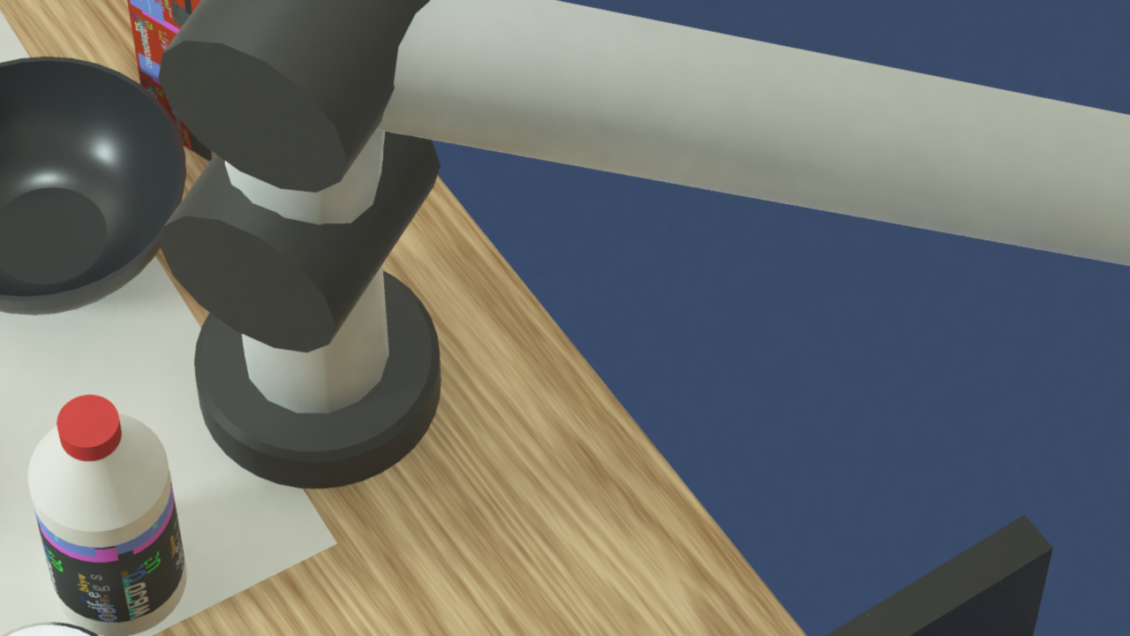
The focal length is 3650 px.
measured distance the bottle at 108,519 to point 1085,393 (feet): 4.6
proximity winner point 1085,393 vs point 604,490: point 604,490
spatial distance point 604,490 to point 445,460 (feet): 0.3
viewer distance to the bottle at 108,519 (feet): 5.8
